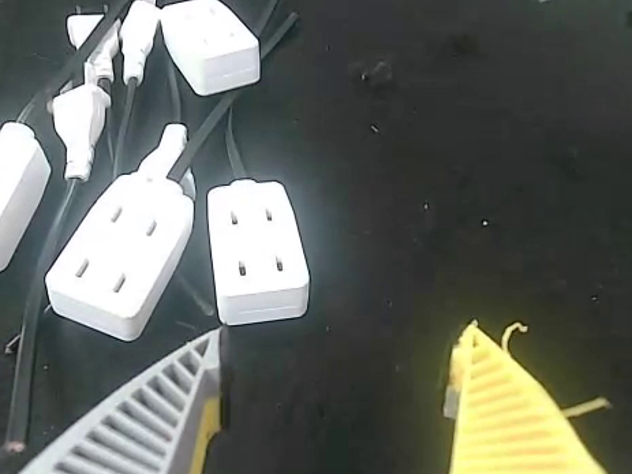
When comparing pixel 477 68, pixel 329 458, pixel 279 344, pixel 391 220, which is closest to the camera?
pixel 329 458

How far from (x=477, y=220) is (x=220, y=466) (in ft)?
0.434

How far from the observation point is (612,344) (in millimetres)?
215

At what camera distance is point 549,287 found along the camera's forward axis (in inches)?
8.95

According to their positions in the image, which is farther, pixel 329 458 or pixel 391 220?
pixel 391 220

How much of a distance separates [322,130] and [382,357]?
0.351 ft

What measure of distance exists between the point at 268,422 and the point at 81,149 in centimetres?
12.8

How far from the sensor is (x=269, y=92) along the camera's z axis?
27.9 cm

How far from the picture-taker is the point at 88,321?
18.6cm

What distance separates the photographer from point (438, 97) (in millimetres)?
285

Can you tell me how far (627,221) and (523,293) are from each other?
5.9cm

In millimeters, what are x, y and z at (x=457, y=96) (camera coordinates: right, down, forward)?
(64, -64, 287)

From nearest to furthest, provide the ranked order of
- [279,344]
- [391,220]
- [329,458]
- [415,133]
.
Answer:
1. [329,458]
2. [279,344]
3. [391,220]
4. [415,133]

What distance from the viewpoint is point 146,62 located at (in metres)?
0.274

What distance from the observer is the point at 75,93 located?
0.245m

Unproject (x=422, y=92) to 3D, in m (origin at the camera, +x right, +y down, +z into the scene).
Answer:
(0.048, -0.066, 0.286)

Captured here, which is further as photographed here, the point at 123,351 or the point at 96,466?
the point at 123,351

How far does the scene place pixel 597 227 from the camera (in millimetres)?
246

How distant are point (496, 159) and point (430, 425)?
0.122 meters

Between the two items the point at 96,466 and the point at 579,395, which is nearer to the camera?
the point at 96,466

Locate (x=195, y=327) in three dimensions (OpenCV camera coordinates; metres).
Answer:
(-0.040, 0.030, 0.206)

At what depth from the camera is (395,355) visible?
207 mm

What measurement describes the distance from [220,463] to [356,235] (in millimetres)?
96
